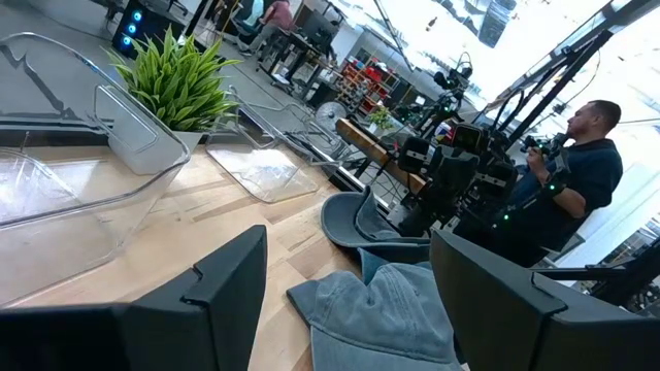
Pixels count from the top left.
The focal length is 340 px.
Q1. How far from the camera would you say the spot at (x=276, y=275) is?
(a) 82 centimeters (b) 38 centimeters (c) 178 centimeters
A1. b

Q2. How far is the spot at (x=339, y=53) from me, looking through this camera?
(a) 968 centimeters (b) 457 centimeters
A2. b

Q3. Give the depth of the spot at (x=600, y=296) relative to the camera.
(a) 38 centimeters (b) 66 centimeters
A3. b

Q4. Distance to the spot at (x=380, y=246) exceeds distance to the spot at (x=229, y=236) by how much?
(a) 27 centimeters (b) 15 centimeters
A4. b

